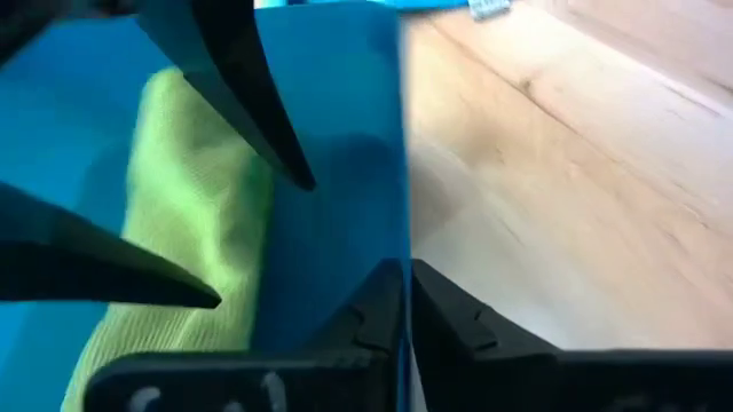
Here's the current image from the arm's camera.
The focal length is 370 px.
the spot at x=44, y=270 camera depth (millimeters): 83
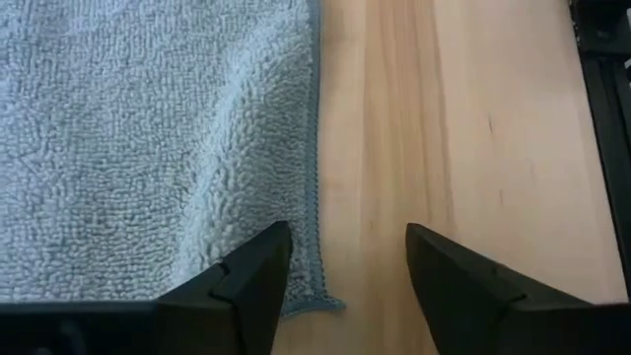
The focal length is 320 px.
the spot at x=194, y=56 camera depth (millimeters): 116
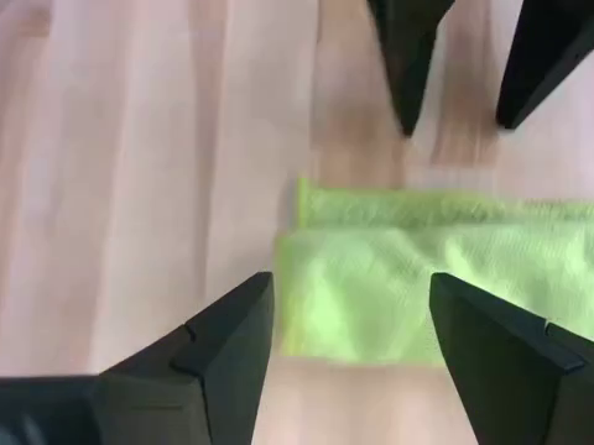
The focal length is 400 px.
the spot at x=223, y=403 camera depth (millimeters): 66
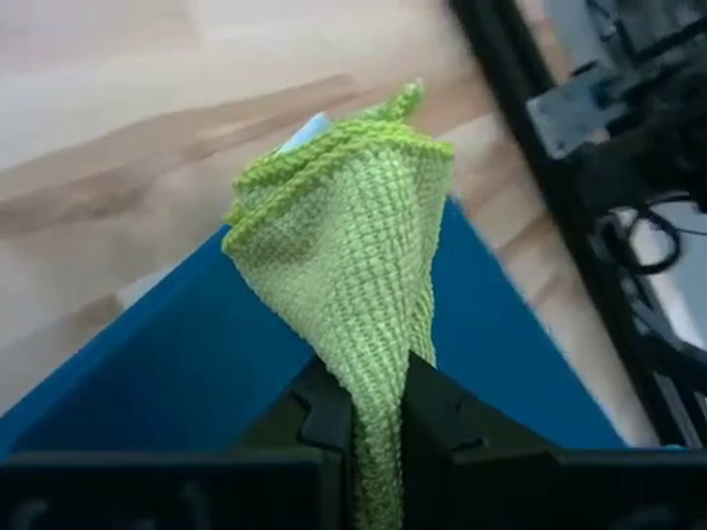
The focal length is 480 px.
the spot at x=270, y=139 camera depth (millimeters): 229
